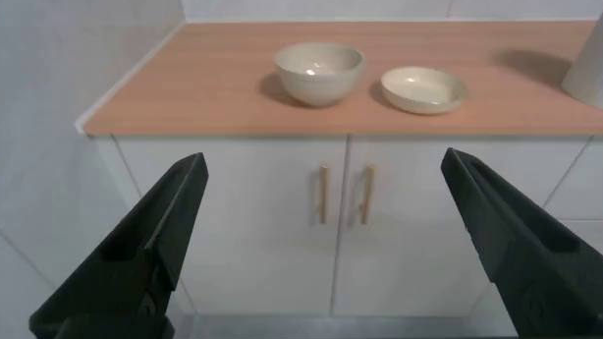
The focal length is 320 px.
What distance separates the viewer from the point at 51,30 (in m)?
0.449

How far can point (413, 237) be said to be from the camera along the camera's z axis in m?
0.676

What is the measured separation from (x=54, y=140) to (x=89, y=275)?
1.624 ft

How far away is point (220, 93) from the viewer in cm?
55.3

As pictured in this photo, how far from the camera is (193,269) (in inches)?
29.81

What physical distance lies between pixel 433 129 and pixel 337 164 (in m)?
0.161

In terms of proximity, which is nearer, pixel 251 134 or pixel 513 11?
pixel 251 134

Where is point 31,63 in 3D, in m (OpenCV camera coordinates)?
(-0.356, -0.140, 0.420)

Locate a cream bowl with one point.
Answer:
(318,71)

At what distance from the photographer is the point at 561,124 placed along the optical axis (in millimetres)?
483

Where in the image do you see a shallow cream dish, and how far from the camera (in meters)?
[422, 90], 0.569 meters

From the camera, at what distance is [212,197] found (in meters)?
0.594

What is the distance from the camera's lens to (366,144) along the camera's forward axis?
1.702 feet

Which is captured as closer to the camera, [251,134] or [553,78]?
[251,134]

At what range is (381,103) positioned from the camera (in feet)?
1.742

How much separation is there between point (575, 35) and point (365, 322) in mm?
982

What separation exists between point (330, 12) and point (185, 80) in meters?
0.521

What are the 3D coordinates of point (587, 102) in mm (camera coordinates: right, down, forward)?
(481, -112, 532)

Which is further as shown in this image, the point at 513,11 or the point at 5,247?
the point at 513,11
